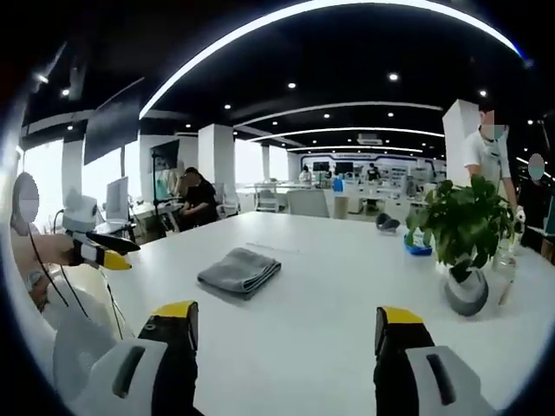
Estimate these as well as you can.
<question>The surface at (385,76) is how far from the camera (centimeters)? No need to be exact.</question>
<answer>187 cm</answer>
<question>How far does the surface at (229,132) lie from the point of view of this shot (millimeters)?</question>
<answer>3910 mm</answer>
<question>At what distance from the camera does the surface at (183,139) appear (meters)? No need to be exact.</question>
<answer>4.07 m</answer>
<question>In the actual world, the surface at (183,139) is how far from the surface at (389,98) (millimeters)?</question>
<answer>4937 mm</answer>
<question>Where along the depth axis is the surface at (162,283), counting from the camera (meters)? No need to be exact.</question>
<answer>0.42 m</answer>
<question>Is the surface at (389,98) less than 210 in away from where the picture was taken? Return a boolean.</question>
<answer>true</answer>
